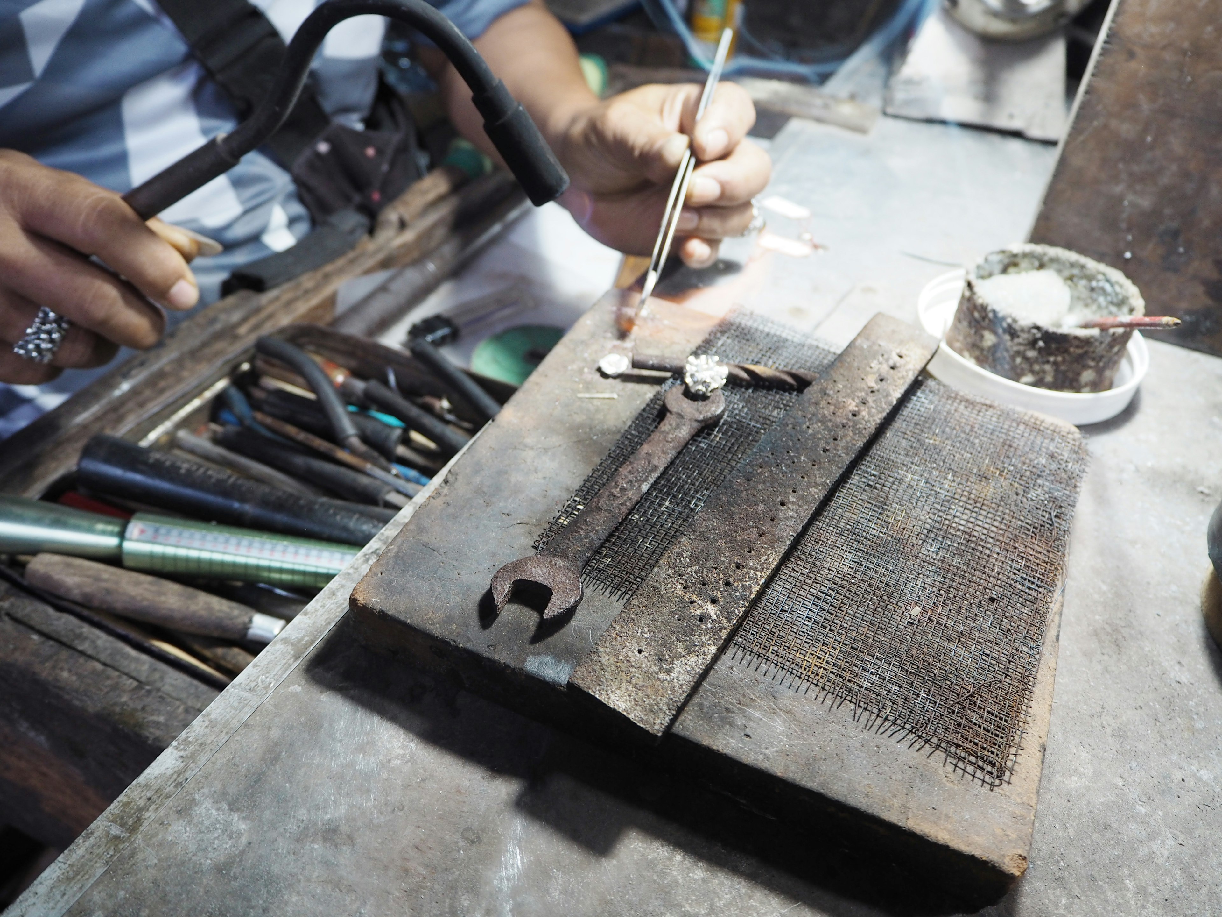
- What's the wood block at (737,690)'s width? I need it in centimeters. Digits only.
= 26.8
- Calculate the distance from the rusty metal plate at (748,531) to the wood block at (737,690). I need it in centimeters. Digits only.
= 6.5
